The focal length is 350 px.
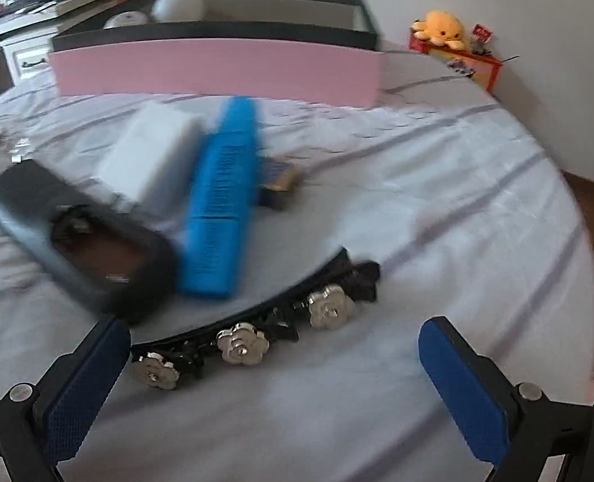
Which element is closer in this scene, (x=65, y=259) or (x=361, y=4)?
(x=65, y=259)

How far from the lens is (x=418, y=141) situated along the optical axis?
208mm

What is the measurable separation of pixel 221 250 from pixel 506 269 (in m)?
0.127

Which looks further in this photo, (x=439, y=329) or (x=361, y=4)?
(x=361, y=4)

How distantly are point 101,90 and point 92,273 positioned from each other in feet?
0.682

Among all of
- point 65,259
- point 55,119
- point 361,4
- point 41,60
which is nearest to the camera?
point 65,259

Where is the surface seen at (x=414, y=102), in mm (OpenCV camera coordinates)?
(96, -109, 250)

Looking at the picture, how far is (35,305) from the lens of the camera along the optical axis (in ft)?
0.359

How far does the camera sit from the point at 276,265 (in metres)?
0.136

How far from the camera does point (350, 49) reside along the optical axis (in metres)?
0.205

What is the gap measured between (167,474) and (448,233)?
5.89 inches

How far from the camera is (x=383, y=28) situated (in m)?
1.103

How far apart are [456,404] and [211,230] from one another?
0.340 feet

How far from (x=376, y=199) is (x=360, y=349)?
8.0cm

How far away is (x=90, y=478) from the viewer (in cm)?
7.2

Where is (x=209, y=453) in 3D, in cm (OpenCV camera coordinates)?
(-2.4, 6.3, 8.5)

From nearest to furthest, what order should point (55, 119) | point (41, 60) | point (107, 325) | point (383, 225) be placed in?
point (107, 325)
point (383, 225)
point (55, 119)
point (41, 60)

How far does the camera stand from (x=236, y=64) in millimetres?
220

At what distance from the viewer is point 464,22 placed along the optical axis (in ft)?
3.350

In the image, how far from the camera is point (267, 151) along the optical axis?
189mm

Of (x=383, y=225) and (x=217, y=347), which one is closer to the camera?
(x=217, y=347)

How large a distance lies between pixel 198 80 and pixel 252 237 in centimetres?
15.5

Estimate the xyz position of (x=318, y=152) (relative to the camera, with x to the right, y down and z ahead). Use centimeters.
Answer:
(1.2, -5.0, 19.0)
